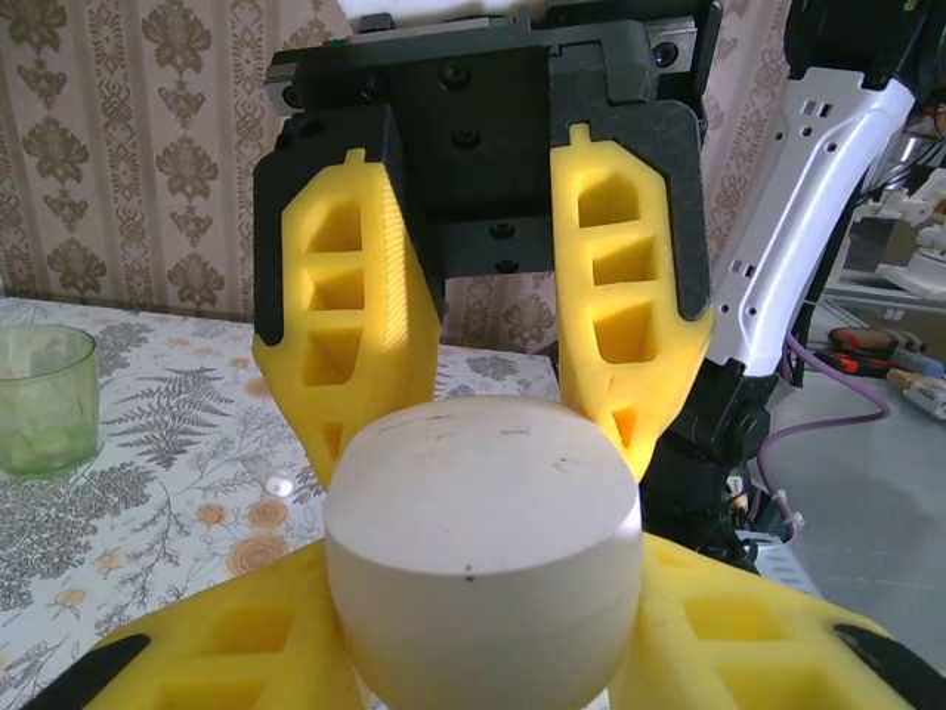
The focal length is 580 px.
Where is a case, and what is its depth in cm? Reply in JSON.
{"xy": [481, 549], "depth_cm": 5.9}
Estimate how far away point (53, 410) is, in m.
0.393
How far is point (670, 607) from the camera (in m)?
0.067
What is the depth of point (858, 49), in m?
0.333
